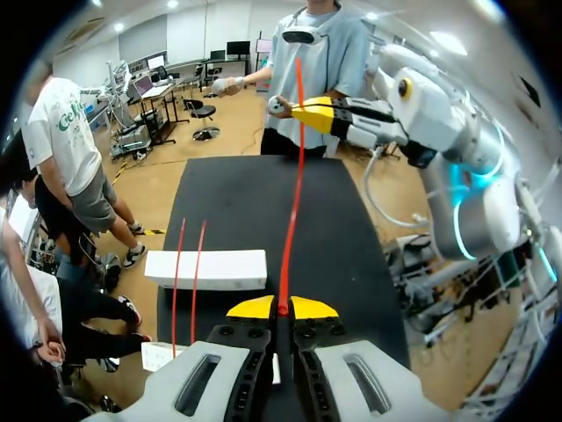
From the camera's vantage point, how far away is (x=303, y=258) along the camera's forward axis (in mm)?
512

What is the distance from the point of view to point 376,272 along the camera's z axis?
1.672 feet

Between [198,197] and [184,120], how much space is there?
2493 millimetres

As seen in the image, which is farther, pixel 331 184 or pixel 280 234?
pixel 331 184

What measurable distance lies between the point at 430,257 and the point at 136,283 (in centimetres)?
227.5

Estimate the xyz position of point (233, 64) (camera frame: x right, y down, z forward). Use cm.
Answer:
(-115.5, -338.0, 297.9)

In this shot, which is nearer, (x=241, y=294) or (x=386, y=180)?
(x=241, y=294)

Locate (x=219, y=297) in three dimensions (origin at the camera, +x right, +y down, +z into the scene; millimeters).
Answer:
(-165, 201, 414)

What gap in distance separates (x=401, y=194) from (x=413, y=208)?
23.2 cm

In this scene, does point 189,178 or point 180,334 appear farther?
point 189,178

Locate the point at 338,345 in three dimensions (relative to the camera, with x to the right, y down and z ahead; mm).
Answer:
(20, 47, 55)

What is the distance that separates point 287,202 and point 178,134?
94.07 inches

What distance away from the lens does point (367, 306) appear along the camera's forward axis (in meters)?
0.446

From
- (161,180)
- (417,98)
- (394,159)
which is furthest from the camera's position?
(394,159)

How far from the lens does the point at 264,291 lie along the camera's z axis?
1.453 feet

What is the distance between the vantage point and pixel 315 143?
0.742 m

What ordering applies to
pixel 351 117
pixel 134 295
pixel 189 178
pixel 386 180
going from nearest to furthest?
pixel 351 117 < pixel 189 178 < pixel 134 295 < pixel 386 180

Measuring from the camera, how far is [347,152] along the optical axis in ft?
7.549

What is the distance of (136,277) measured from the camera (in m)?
1.028

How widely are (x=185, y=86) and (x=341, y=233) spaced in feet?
15.552

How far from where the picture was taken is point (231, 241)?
1.671ft

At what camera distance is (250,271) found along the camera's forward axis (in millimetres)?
359

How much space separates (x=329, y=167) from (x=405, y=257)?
2.835 feet
